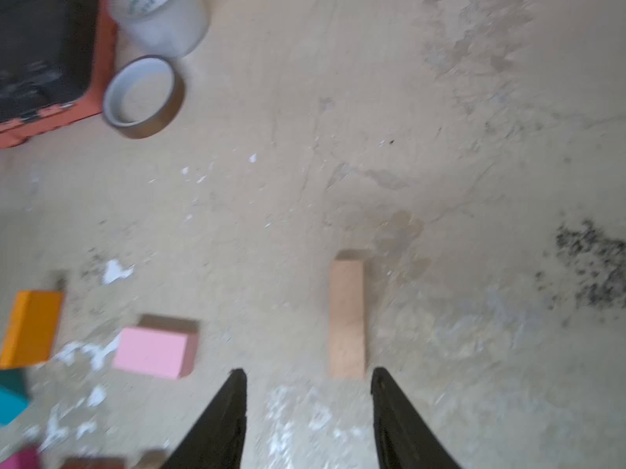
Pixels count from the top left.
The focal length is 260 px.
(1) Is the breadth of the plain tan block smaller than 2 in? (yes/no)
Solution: yes
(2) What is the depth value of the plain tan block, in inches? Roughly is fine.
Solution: 7
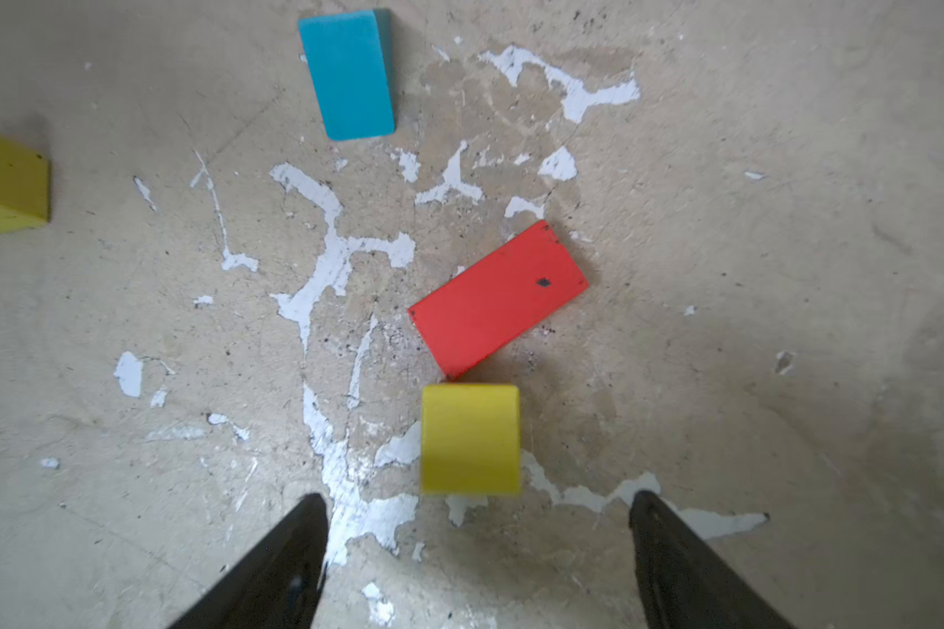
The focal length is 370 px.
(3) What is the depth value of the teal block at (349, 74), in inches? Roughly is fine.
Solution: 6
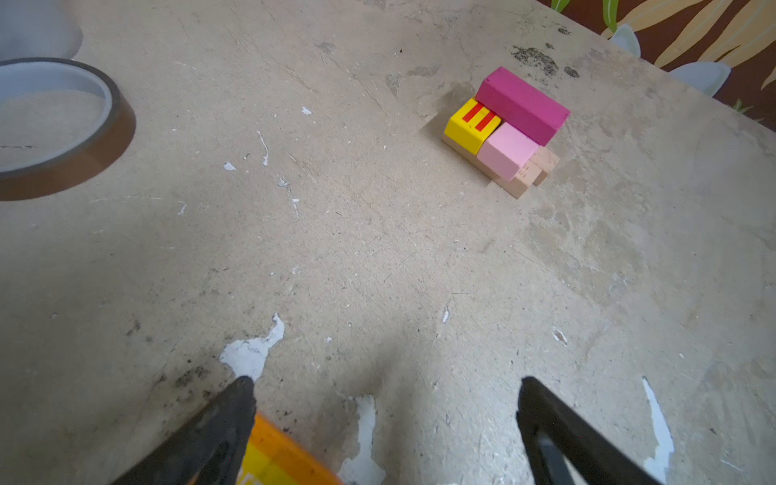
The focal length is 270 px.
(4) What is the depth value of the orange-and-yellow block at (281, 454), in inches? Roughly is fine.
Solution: 4
